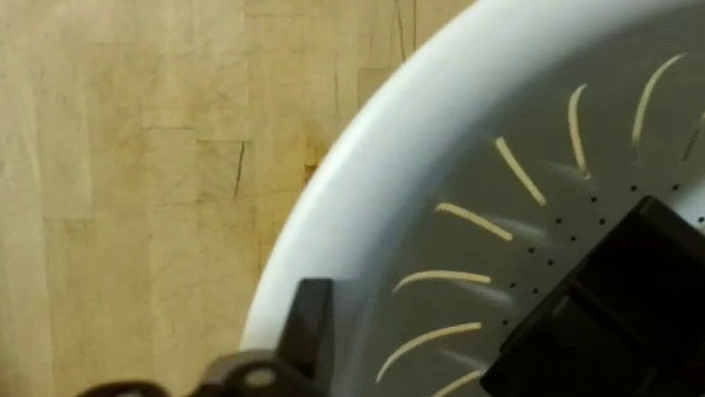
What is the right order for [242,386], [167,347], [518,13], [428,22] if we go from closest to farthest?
[242,386] → [518,13] → [428,22] → [167,347]

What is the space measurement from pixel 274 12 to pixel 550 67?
18.7 centimetres

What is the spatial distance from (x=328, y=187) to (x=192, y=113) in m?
0.183

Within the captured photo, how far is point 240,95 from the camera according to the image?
0.318m

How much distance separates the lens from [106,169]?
328mm

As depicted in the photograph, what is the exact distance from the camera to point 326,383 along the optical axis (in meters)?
0.144

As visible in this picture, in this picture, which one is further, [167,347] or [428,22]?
[167,347]

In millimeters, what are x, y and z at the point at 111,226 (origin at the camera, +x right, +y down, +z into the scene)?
(-107, 13, 331)

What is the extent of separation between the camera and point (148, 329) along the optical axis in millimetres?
334

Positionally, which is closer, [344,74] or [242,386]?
[242,386]

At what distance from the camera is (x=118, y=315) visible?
335 mm

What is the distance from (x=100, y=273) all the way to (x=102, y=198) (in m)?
0.034

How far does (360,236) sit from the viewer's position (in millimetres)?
156

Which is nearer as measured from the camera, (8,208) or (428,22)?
(428,22)

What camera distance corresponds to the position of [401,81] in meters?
0.150

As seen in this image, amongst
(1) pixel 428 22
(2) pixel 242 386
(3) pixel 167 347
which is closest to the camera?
(2) pixel 242 386

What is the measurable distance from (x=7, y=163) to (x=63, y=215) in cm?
3.3

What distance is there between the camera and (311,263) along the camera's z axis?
0.513 ft

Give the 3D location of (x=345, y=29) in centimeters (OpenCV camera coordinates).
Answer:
(-0.3, -7.0, 30.9)

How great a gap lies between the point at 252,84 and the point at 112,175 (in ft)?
0.246

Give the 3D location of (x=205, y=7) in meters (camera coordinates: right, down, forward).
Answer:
(-0.061, -0.080, 0.316)

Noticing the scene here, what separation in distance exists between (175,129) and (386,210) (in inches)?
7.50

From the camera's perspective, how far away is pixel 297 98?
315 mm
